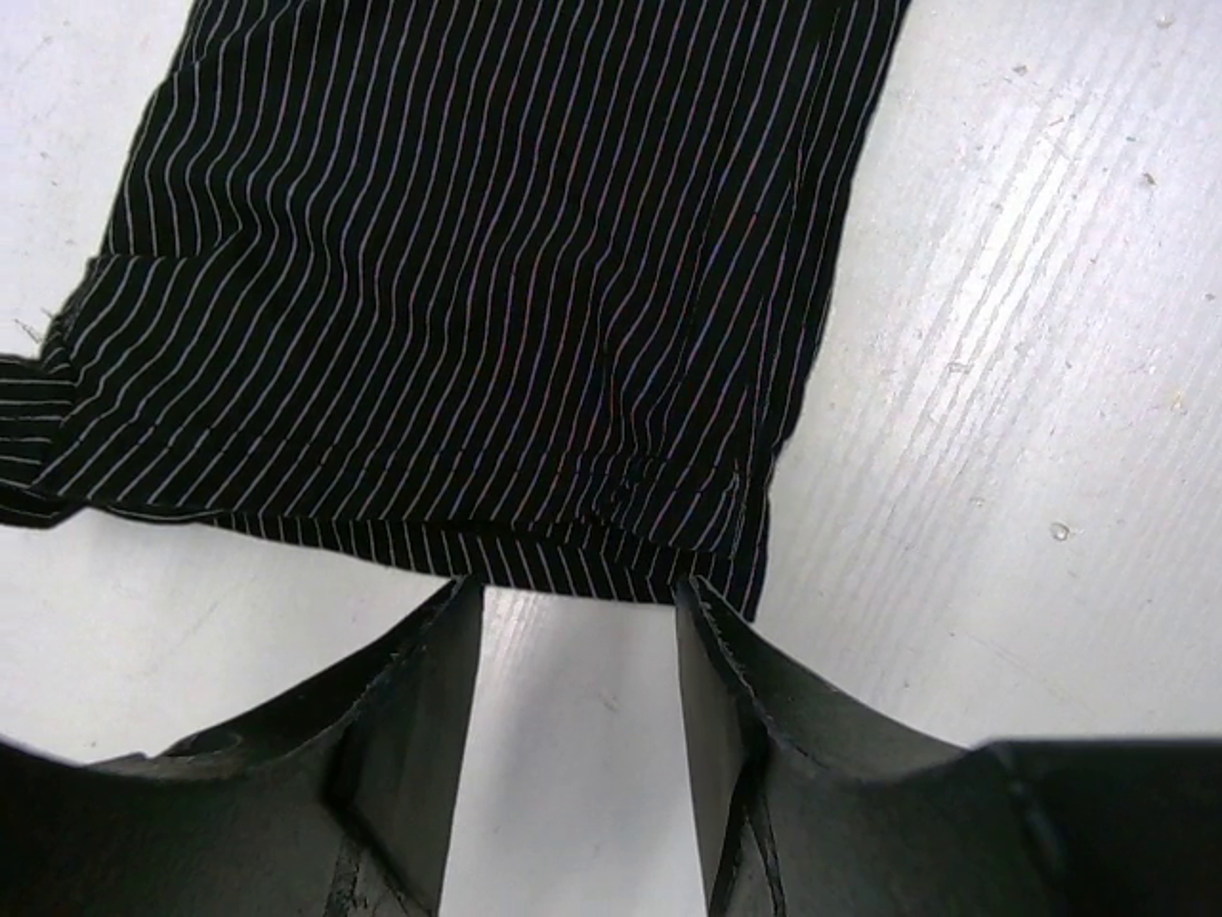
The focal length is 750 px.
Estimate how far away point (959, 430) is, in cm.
18.2
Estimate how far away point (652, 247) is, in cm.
18.2
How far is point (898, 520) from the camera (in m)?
0.185
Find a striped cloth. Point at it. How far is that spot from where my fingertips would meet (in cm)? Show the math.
Where the fingertips would meet: at (582, 587), depth ≈ 14.8 cm
Striped cloth: at (455, 287), depth ≈ 18.5 cm
Forward = object depth - fingertip depth = 18.5 - 14.8 = 3.7 cm
Right of the fingertips ≈ -3.4 cm
Down from the fingertips ≈ -6.8 cm
Distance = sqrt(forward^2 + right^2 + down^2) = sqrt(3.7^2 + (-3.4)^2 + (-6.8)^2) = 8.5 cm
